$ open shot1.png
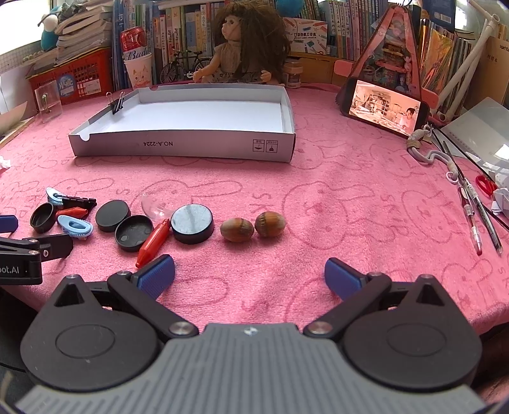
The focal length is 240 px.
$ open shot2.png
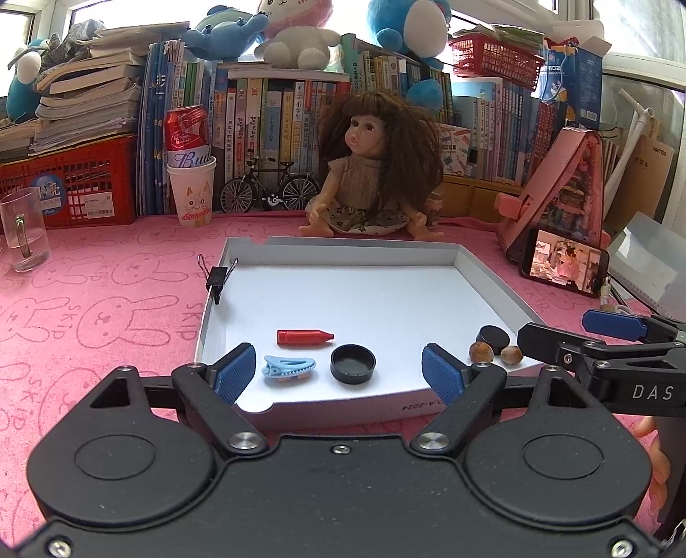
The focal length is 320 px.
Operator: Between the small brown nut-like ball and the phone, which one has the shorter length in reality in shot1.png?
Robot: the small brown nut-like ball
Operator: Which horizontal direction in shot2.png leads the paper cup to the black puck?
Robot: right
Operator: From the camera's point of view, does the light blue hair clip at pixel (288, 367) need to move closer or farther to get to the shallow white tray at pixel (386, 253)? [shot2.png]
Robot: farther
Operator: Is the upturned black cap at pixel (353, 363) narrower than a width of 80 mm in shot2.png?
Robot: yes
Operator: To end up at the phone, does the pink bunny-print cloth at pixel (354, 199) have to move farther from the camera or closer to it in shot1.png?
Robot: farther
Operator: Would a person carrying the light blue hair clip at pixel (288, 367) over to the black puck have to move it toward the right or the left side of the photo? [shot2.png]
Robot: right
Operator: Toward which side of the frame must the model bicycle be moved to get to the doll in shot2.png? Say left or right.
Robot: right
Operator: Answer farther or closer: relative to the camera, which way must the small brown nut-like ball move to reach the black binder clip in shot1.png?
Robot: farther
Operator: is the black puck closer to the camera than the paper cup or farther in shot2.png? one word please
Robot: closer
